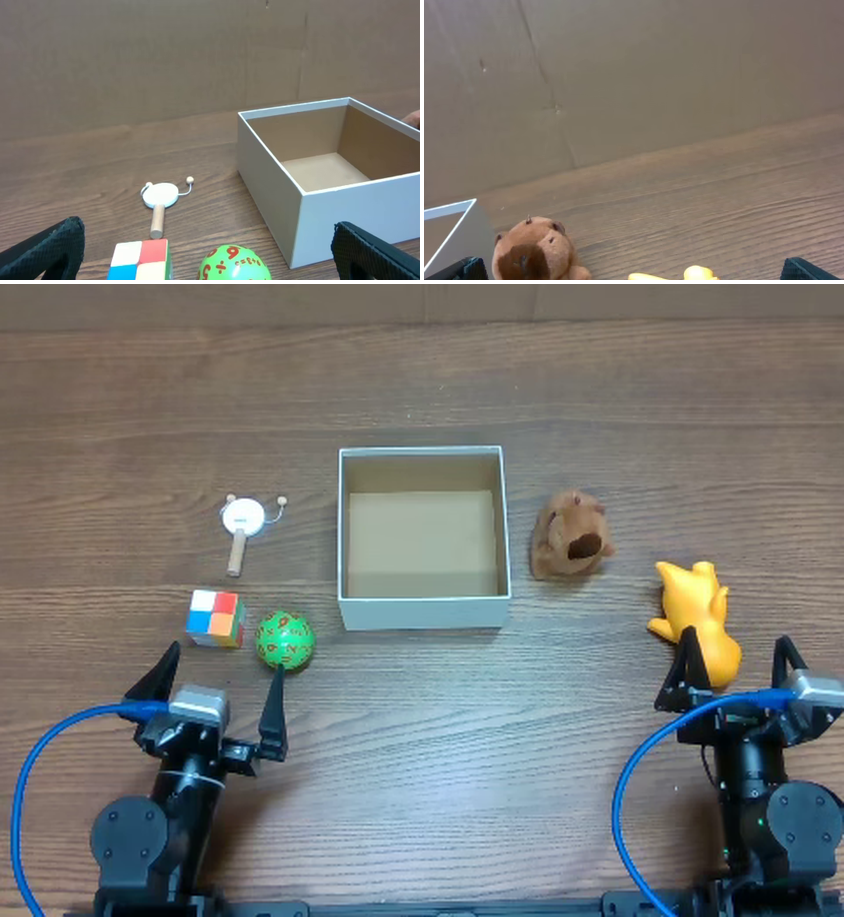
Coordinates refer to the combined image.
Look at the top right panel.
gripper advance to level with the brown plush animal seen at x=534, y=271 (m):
0.128
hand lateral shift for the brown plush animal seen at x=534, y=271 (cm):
left: 8.2
